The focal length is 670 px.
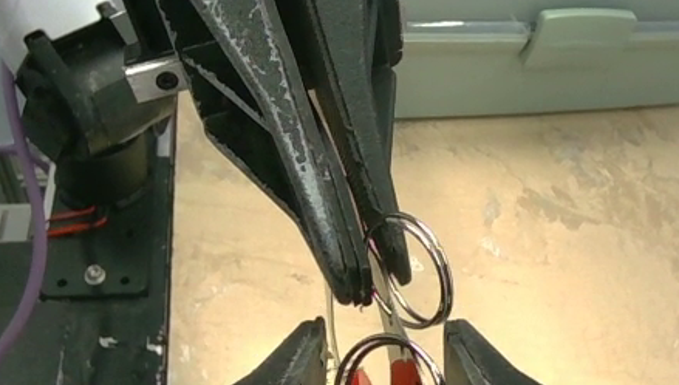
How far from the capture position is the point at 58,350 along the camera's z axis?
44.3 cm

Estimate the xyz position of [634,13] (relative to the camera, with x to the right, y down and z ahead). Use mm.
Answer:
(251, -153, 551)

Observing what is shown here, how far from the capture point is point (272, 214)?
1.762ft

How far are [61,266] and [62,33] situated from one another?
0.163 metres

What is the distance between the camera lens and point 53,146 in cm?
43.2

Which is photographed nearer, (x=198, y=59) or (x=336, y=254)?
(x=336, y=254)

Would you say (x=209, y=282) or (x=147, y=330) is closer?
(x=147, y=330)

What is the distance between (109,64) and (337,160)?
319 mm

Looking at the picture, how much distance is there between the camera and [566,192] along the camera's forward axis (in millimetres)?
590

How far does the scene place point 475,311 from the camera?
50.1 cm

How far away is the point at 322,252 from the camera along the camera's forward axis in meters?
0.131

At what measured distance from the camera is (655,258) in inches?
21.75

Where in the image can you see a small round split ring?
(416, 271)

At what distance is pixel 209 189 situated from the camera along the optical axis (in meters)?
0.545

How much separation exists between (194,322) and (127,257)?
6.8 cm

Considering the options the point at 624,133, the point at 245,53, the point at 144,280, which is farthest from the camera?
the point at 624,133

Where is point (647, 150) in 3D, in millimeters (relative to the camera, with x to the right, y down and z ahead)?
(303, -41, 637)

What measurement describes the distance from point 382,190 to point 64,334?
0.378 metres
